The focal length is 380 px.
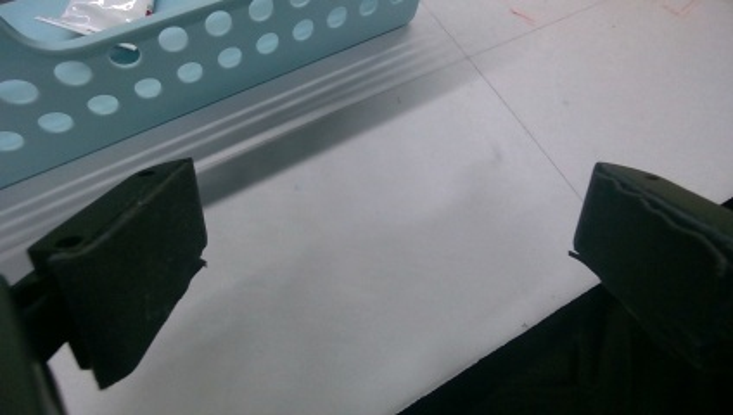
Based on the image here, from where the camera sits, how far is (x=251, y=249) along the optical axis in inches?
5.21

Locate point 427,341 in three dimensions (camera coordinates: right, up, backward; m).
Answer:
(0.020, -0.045, -0.125)

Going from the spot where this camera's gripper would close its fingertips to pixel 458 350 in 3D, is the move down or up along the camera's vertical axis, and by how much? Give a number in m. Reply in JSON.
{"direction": "down", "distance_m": 0.052}

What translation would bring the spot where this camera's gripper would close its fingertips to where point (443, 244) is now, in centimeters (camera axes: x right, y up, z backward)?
(2.3, -1.8, -3.0)

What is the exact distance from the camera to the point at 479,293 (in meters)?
0.132

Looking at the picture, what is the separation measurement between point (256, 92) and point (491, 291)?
12.2 cm

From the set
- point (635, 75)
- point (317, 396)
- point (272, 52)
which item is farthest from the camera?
point (635, 75)

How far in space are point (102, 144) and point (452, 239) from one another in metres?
0.135

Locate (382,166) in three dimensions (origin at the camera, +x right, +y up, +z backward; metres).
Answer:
(0.006, 0.016, -0.148)

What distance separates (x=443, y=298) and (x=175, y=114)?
123 mm

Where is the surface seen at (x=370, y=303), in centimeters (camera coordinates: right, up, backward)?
(0.1, -3.3, -12.8)

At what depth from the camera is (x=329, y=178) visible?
0.145 m

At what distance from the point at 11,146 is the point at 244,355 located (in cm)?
9.9

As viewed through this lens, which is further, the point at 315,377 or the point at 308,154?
the point at 308,154

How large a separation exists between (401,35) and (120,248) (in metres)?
0.157

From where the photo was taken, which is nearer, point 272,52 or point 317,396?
point 317,396

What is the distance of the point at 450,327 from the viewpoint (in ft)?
0.417

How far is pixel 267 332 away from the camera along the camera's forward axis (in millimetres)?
122

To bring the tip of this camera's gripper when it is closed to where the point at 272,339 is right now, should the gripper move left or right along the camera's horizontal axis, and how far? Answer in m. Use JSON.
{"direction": "left", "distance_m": 0.035}

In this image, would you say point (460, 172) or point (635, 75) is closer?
point (460, 172)

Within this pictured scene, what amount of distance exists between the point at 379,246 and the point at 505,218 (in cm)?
5.0

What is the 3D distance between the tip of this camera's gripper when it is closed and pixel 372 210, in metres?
0.034

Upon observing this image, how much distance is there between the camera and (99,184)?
137 mm

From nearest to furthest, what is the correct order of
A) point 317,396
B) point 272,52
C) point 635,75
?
point 317,396 < point 272,52 < point 635,75

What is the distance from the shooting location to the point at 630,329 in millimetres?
130

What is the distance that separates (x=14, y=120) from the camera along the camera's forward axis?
0.364ft

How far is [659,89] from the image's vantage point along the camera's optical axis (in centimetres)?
17.4
